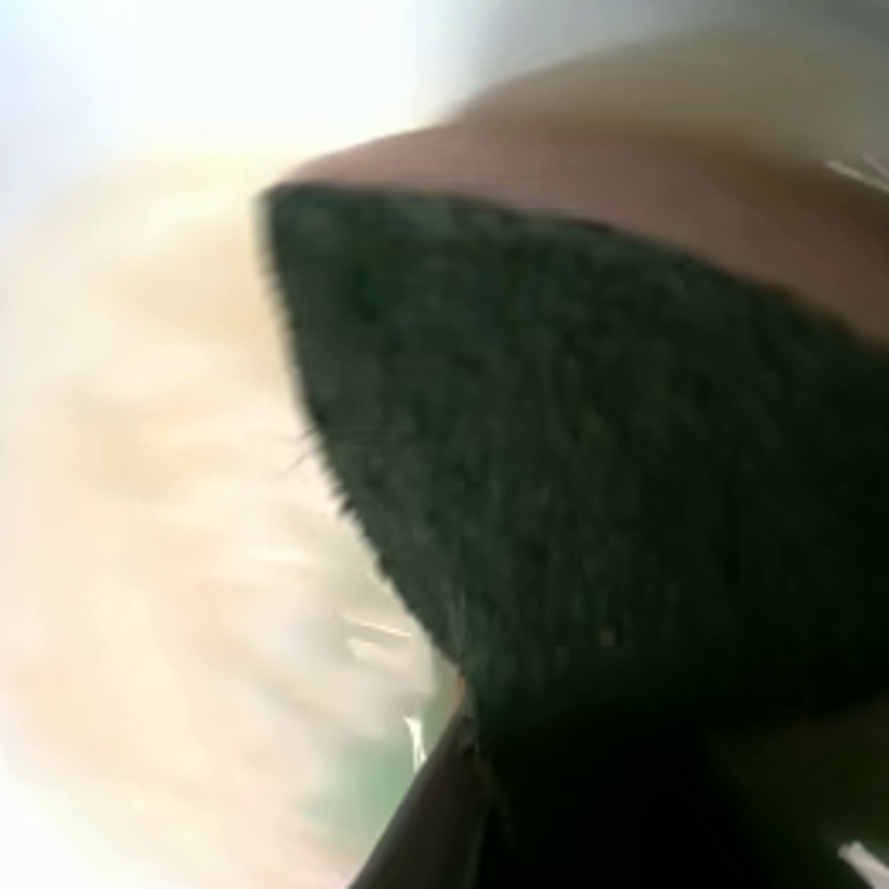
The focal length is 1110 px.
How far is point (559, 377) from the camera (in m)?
0.072
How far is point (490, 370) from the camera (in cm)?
7.4
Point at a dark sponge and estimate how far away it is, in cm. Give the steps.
Pixel: (706, 524)
Endpoints: (658, 723), (705, 264)
Apparent size = √((705 - 658)² + (723 - 264)²) = 461 px
Physical size ≈ 3.0 cm
Depth = focal length · physical size / apparent size = 1110 · 3.0 / 461 = 7.2 cm
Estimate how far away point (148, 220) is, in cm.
10.1
